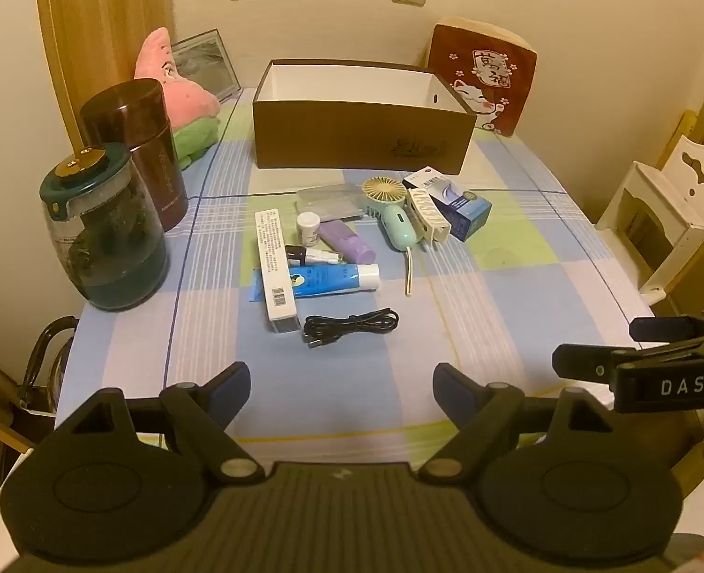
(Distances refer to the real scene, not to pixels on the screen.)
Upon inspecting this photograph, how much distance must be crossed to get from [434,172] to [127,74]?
0.521 metres

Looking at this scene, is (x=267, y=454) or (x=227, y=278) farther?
(x=227, y=278)

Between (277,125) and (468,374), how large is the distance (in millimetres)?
416

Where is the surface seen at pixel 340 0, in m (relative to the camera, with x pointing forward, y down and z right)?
(0.611, -0.663, -0.021)

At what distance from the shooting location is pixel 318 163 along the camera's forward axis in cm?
52.7

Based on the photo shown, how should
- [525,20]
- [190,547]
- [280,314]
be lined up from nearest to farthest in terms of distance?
[190,547] < [280,314] < [525,20]

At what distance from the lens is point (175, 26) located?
0.570 m

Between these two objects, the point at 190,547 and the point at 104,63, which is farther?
the point at 104,63

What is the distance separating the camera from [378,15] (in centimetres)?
65.2

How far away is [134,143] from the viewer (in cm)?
31.2

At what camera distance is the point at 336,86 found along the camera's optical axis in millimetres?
639

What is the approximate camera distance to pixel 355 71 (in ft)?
2.008

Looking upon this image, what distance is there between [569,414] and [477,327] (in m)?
0.311

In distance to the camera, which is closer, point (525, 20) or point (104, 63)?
point (104, 63)

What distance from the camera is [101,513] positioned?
0.128 feet

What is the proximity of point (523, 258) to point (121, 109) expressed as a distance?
0.539m

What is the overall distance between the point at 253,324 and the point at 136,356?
0.429 feet

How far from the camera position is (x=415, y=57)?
0.752 m

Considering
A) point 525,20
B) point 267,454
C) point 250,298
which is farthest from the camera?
point 525,20

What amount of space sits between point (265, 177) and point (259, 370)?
319mm

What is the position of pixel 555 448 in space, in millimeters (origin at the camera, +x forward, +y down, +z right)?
(60, 34, 44)

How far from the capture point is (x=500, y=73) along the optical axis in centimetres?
58.9

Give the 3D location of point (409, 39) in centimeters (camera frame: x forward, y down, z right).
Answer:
(71.1, -61.9, 14.9)
